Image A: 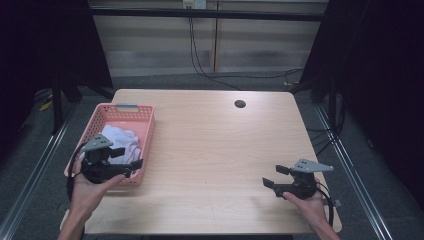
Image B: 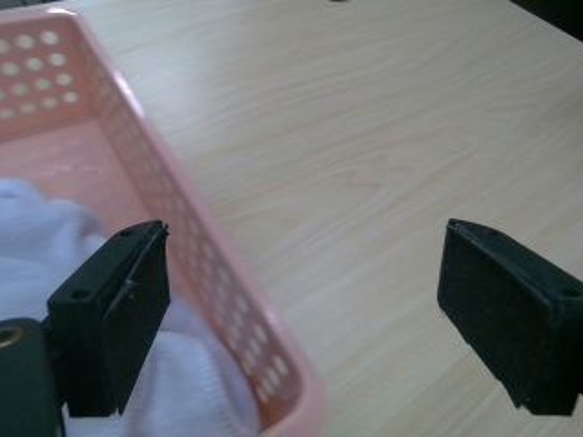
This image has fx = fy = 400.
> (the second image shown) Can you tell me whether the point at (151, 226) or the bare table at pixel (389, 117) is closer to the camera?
the point at (151, 226)
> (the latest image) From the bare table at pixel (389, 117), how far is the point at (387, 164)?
6.4 cm
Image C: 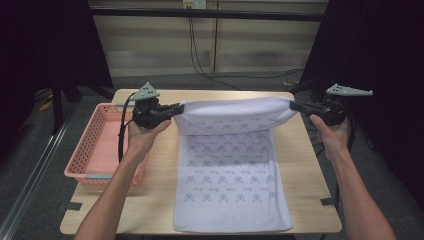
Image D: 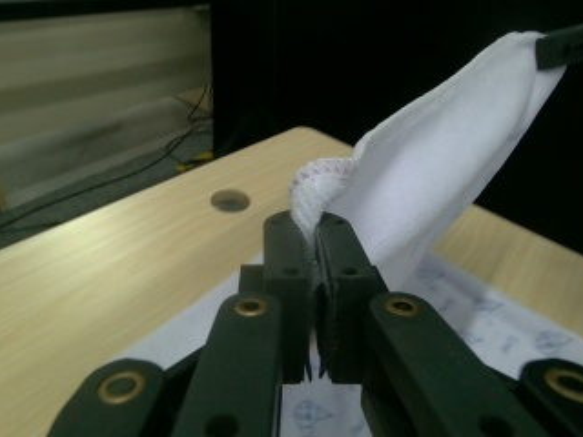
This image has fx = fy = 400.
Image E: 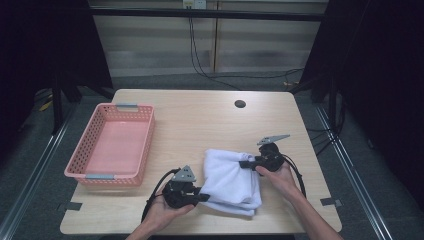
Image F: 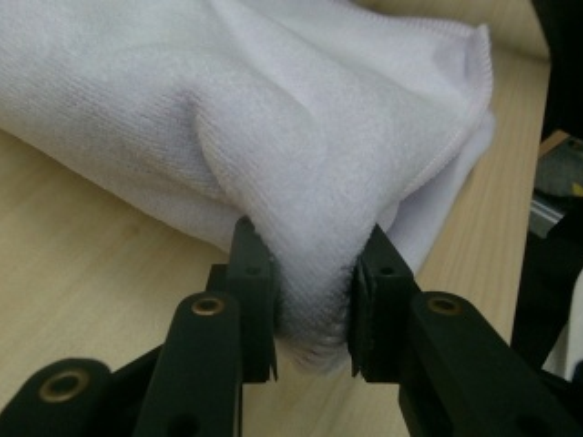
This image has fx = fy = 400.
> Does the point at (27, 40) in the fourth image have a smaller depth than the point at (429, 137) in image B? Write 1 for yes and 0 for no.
0
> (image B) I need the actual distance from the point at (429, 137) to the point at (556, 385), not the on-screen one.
32.7 cm
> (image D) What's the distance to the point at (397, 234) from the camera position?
16.1 cm
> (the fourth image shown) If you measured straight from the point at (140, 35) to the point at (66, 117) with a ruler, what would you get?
42.1 cm
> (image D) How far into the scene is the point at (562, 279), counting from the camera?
45.9 cm
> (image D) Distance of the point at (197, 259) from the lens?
40.5 cm
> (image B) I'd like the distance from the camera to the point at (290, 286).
25.8 cm
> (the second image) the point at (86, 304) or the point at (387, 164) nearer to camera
the point at (86, 304)
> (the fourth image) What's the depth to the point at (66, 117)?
137.5 cm
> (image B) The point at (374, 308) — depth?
25.9 cm
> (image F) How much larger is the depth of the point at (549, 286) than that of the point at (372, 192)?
16.6 cm
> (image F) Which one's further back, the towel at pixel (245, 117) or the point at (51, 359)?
the point at (51, 359)
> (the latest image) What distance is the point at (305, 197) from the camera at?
9.0 cm
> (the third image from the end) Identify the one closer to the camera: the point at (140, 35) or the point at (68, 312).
the point at (68, 312)
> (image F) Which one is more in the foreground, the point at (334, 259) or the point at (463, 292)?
the point at (334, 259)
